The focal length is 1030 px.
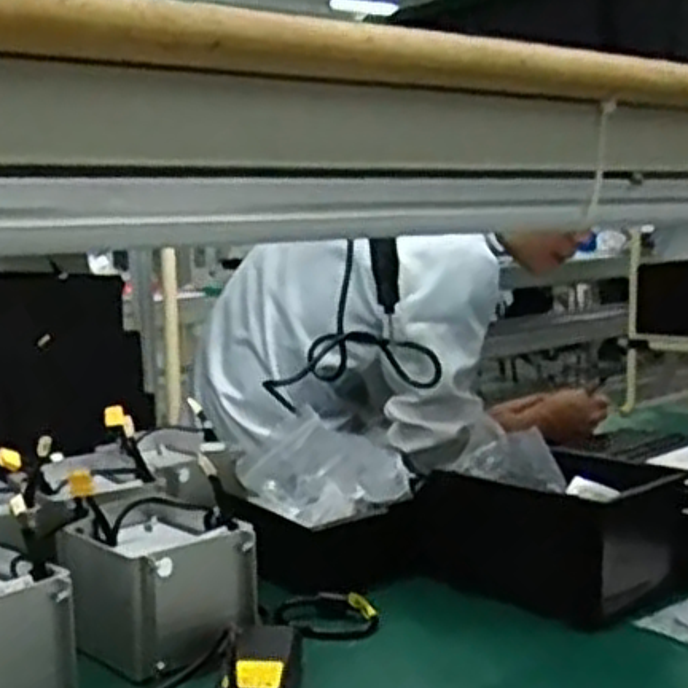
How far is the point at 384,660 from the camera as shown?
2.840ft

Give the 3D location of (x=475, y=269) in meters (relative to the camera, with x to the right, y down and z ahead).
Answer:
(0.168, -0.094, 1.389)

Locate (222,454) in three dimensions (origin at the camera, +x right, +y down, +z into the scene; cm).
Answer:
(-13.9, 12.5, 114.1)

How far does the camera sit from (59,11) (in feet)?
1.185

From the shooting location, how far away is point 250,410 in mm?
1492

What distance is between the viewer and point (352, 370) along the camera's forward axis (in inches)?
58.06

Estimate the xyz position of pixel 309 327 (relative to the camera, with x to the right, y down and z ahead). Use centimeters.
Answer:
(-5.2, -2.2, 146.4)

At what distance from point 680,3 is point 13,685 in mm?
640

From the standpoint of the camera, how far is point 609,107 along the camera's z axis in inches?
25.03

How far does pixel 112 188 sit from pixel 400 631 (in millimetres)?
592

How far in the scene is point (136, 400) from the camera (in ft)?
5.863

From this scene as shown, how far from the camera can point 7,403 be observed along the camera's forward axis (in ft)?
4.793

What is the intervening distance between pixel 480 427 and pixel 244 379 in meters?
0.342

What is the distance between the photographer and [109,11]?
0.370 metres

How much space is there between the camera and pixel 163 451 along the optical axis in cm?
120.7
